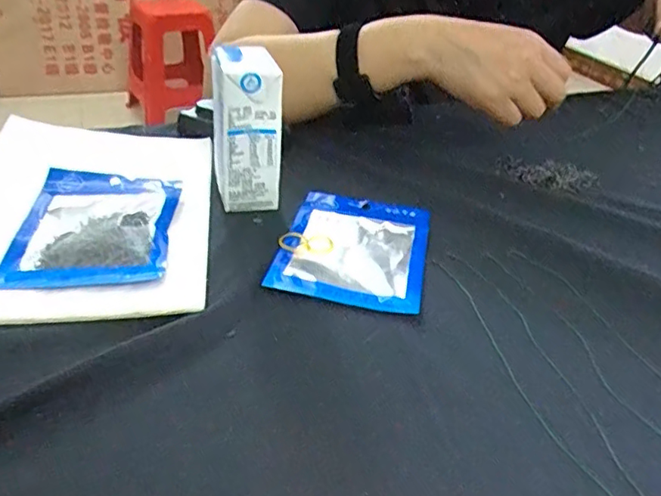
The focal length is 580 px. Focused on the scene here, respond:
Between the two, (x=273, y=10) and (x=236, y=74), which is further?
(x=273, y=10)

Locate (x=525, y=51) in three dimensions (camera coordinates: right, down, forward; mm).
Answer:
(160, -162, 474)

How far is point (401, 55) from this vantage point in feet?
1.663

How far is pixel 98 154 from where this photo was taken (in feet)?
1.666

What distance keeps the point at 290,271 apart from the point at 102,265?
114 mm

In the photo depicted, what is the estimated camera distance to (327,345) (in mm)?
333

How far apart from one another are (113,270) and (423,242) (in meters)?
0.209

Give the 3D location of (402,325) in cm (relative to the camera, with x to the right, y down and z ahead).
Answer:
(4.2, 4.6, 33.8)

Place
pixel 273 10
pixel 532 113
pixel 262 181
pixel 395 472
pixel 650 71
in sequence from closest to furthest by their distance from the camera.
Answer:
1. pixel 395 472
2. pixel 262 181
3. pixel 532 113
4. pixel 273 10
5. pixel 650 71

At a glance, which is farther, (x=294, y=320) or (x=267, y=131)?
(x=267, y=131)

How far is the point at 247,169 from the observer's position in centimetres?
41.2

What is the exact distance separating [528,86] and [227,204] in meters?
0.275

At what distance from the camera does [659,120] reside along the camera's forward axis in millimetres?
672

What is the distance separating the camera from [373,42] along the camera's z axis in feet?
1.631

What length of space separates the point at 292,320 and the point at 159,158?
0.935ft

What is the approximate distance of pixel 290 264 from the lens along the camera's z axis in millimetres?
377

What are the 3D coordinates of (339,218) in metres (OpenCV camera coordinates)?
(0.007, -0.022, 0.430)

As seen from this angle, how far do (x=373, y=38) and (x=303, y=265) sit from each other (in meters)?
0.231

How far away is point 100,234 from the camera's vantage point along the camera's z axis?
1.204ft

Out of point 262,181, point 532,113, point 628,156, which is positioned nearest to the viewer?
point 262,181

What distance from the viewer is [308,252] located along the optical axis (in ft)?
1.292

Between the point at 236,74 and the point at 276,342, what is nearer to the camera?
the point at 276,342

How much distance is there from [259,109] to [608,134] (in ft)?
1.384
